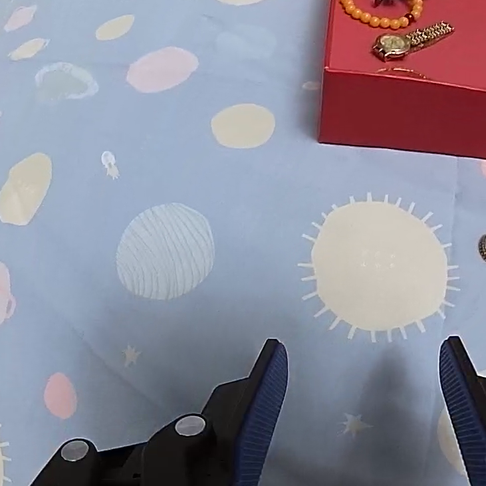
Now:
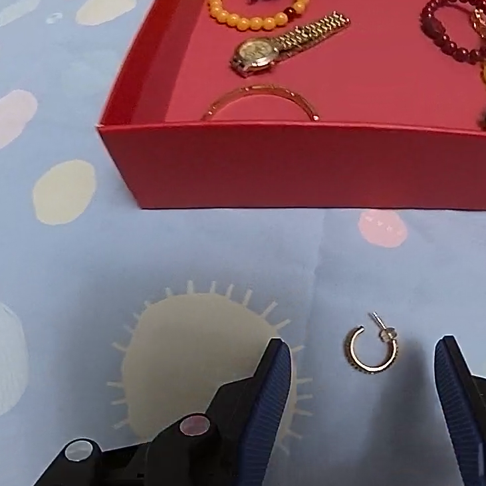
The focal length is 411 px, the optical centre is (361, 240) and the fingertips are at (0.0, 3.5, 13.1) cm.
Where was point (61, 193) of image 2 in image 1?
[240, 126]
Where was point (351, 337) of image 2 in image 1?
[484, 239]
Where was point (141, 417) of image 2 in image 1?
[329, 290]
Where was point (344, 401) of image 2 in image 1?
[481, 283]
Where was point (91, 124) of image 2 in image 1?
[258, 80]
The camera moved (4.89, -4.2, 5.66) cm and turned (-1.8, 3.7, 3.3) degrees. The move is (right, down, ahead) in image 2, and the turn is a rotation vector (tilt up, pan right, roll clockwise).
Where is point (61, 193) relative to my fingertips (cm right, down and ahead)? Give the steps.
Match in image 1: (240, 126)
Lens distortion: too large to triangulate
Depth by eye ≈ 14.1 cm
Right of the camera ≈ -12.9 cm
Down from the camera ≈ -2.0 cm
Offset = (right, down, depth) − fingertips = (-12.9, -2.0, 14.1) − (0.0, 3.5, 13.1) = (-12.9, -5.5, 1.0) cm
Between the fingers? no
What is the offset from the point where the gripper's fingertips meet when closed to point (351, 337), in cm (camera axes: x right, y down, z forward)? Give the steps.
Match in image 1: (484, 239)
Lens distortion: small
Without the rotation = (484, 239) rotated by (1.8, -3.7, -3.3) degrees = (455, 220)
Parallax in y = 220 − 337 = -117 px
Pixels from centre = 220 − 240 = -20 px
Depth = (focal length × move down − pixels from centre × move ahead) ÷ parallax = (411 × (-4.2) − (-20) × 5.66) ÷ (-117) = (-1726.2 − (-113.2)) ÷ (-117) = -1613 ÷ (-117) = 13.8 cm
Right of the camera = (x − centre x) × depth ÷ focal length = (351 − 361) × 13.8 ÷ 411 = -0.3 cm
Down from the camera = (y − centre y) × depth ÷ focal length = (337 − 240) × 13.8 ÷ 411 = 3.3 cm
Offset = (right, down, depth) − fingertips = (-0.3, 3.3, 13.8) − (0.0, 3.5, 13.1) = (-0.3, -0.2, 0.7) cm
Between the fingers? maybe
